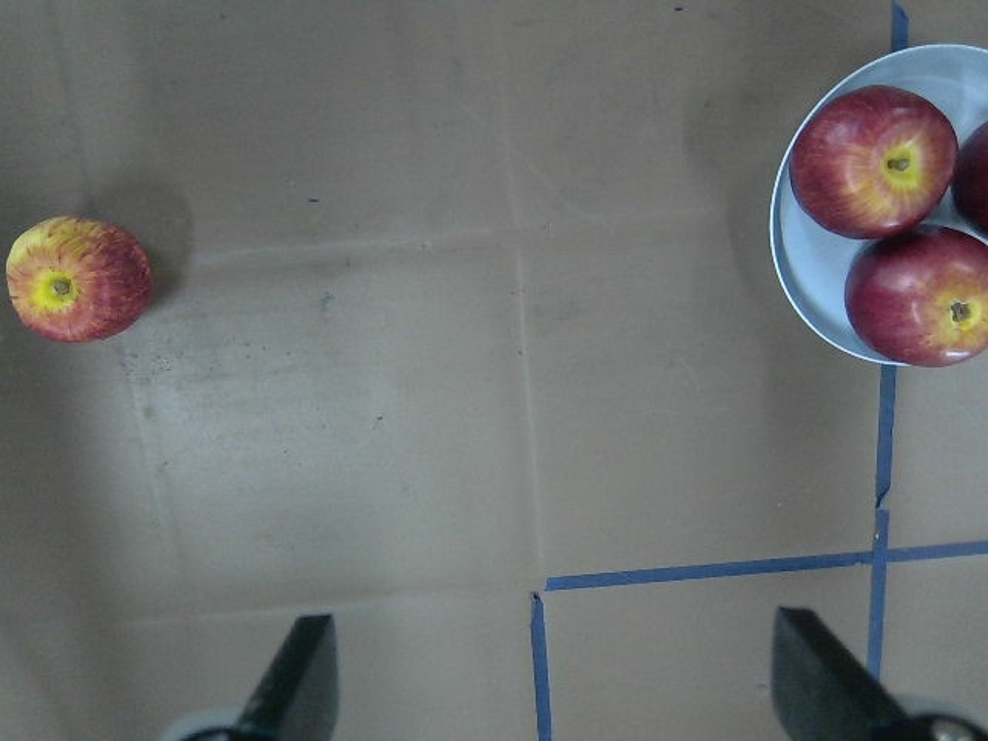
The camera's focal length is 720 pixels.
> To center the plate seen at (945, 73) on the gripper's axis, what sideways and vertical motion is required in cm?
Right by 24.5 cm, up by 20.0 cm.
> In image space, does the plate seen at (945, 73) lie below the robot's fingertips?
No.
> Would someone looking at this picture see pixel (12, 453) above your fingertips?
Yes.
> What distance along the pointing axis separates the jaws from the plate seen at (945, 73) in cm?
~27.4 cm.
